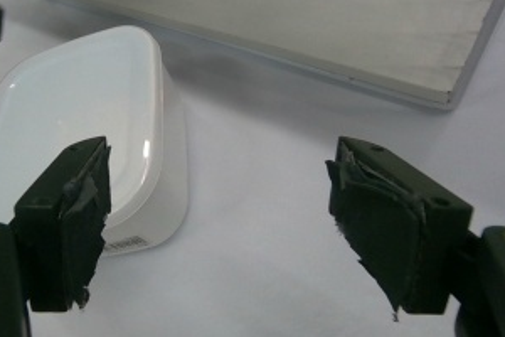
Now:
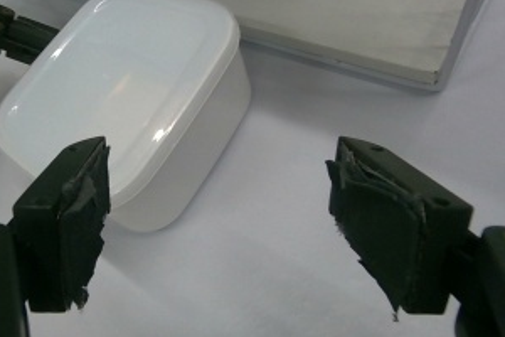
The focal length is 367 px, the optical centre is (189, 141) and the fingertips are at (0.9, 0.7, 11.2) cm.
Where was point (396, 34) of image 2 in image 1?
[408, 53]
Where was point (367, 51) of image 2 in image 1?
[379, 69]
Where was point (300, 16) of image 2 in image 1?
[310, 33]
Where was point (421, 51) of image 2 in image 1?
[434, 71]
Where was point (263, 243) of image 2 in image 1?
[262, 253]
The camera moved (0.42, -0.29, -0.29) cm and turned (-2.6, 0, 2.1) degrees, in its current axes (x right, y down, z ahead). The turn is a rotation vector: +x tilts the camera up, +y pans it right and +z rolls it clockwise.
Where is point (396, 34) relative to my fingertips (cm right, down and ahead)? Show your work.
Match in image 1: (408, 53)
Lens distortion: small
Corrected for the turn = (408, 53) rotated by (2.6, 0, -2.1) degrees = (407, 27)
Parallax in x = 407 - 396 = 11 px
Pixels from centre = 407 - 189 = 218 px
Depth = (focal length · move right - pixels from centre · move ahead) / parallax = (367 · 0.42 - 218 · (-0.29)) / 11 = (154.14 - (-63.22)) / 11 = 217.36 / 11 = 19.8 cm
Right of the camera = (x - centre x) · depth / focal length = (396 - 189) · 19.8 / 367 = 11.2 cm
Down from the camera = (y - centre y) · depth / focal length = (34 - 141) · 19.8 / 367 = -5.8 cm
Offset = (right, down, depth) - fingertips = (11.2, -5.8, 19.8) - (0.9, 0.7, 11.2) = (10.3, -6.5, 8.6) cm
Is that point where the fingertips would close? no
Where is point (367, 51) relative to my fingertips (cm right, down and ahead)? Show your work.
Match in image 1: (379, 69)
Lens distortion: small
Corrected for the turn = (379, 69) rotated by (2.6, 0, -2.1) degrees = (378, 45)
Parallax in x = 378 - 367 = 11 px
Pixels from centre = 378 - 189 = 189 px
Depth = (focal length · move right - pixels from centre · move ahead) / parallax = (367 · 0.42 - 189 · (-0.29)) / 11 = (154.14 - (-54.81)) / 11 = 208.95 / 11 = 19.0 cm
Right of the camera = (x - centre x) · depth / focal length = (367 - 189) · 19.0 / 367 = 9.2 cm
Down from the camera = (y - centre y) · depth / focal length = (51 - 141) · 19.0 / 367 = -4.7 cm
Offset = (right, down, depth) - fingertips = (9.2, -4.7, 19.0) - (0.9, 0.7, 11.2) = (8.3, -5.4, 7.8) cm
Is that point where the fingertips would close? no
